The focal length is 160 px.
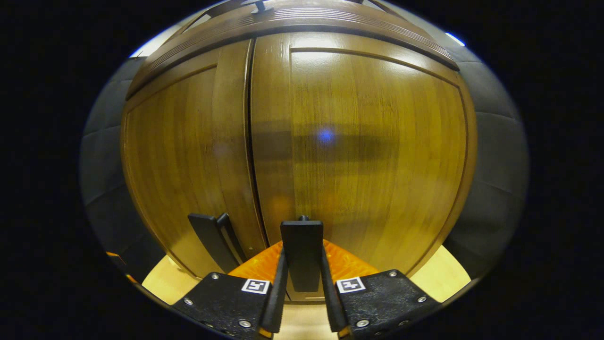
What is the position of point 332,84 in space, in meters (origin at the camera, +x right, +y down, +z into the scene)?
(0.025, -0.088, 0.108)

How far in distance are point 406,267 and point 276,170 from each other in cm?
33.8

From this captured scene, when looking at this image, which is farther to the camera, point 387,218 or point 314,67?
point 387,218

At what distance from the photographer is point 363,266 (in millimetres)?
82

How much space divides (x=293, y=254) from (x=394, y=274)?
0.085 metres

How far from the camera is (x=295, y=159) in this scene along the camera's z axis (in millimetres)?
132

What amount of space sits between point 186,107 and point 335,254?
223 millimetres

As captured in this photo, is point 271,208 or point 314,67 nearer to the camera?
point 314,67

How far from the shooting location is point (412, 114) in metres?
0.112

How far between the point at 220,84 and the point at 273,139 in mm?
89

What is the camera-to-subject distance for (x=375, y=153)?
128 millimetres

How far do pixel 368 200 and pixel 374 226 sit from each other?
0.045m

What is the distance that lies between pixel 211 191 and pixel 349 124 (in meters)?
0.160

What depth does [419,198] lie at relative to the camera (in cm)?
14.2

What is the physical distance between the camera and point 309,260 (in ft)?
0.377

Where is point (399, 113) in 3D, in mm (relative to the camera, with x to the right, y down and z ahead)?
(94, -67, 113)

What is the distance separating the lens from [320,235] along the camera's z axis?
0.113m

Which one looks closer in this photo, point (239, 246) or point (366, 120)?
point (366, 120)

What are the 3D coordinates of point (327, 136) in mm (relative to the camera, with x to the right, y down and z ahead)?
(21, -36, 124)

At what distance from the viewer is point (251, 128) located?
12.3cm

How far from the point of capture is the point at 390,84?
0.338 feet
